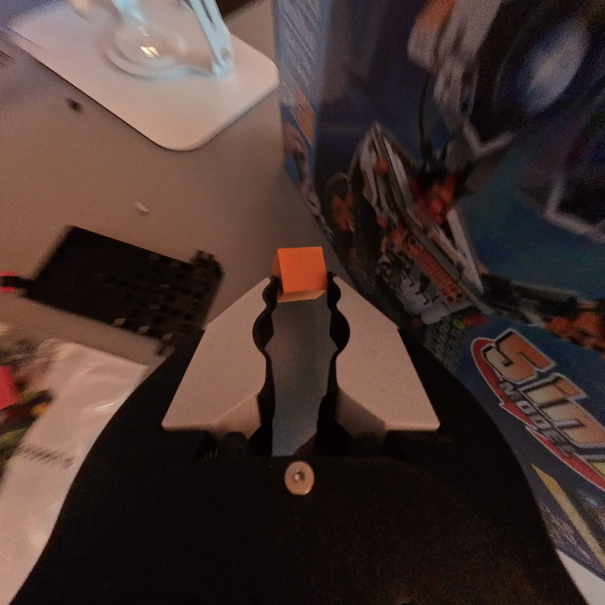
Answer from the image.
Q: the point at (483, 433) further from lens than the blue toy box at (458, 196)
(yes/no)
A: No
Q: the orange cube at (299, 273) further from lens than the point at (219, 341)
(yes/no)
A: Yes
Q: the point at (54, 51) further from lens than the point at (574, 385)
(yes/no)
A: Yes
